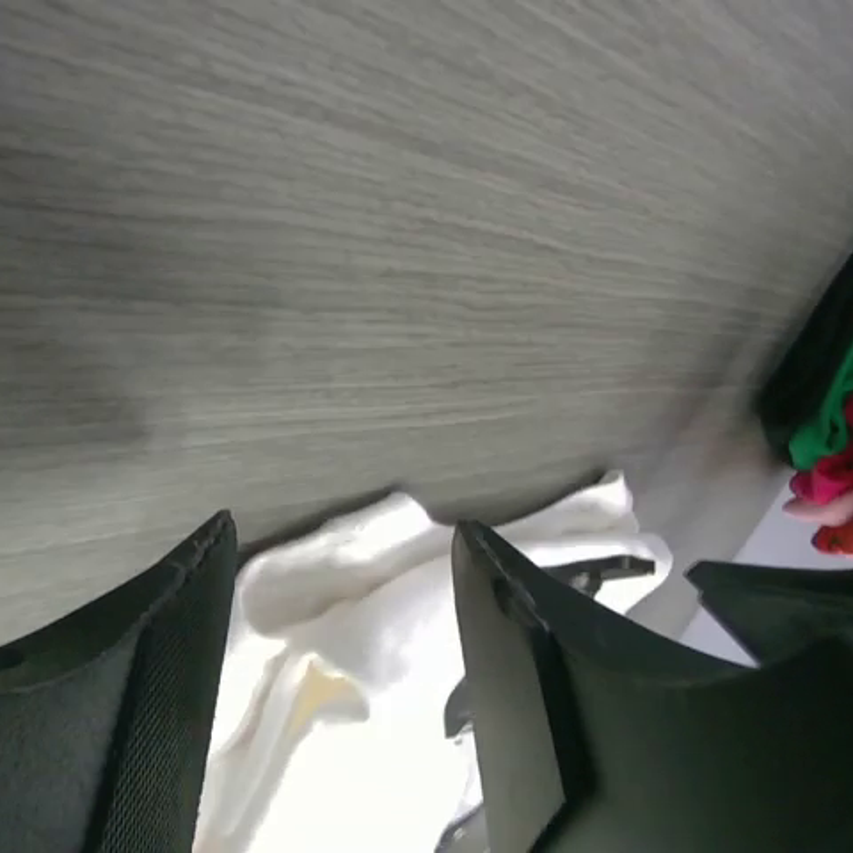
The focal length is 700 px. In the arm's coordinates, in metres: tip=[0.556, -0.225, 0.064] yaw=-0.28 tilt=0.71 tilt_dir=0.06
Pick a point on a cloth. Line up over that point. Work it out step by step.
Cloth: at (795, 390)
Where the gripper would land: (253, 431)
Gap right in the picture ≈ 0.361 m
Gap up in the picture ≈ -0.132 m (measured in the arm's xy plane; from this camera angle, the point appears above the landing spot)
Picture right, in the arm's axes = (cos(yaw), sin(yaw)) = (cos(-0.28), sin(-0.28)) = (0.961, -0.276)
Picture up, in the arm's axes = (-sin(yaw), cos(yaw)) = (0.276, 0.961)
Move = gap right × picture right + gap up × picture up = 0.361 × (0.961, -0.276) + (-0.132) × (0.276, 0.961) = (0.310, -0.226) m
Goal = tip + move = (0.556, -0.225) + (0.310, -0.226) = (0.866, -0.451) m
Length of the move = √(0.310² + (-0.226)²) = 0.384 m
Lined up before moving (within 0.02 m)? 0.384 ≥ 0.02, so no
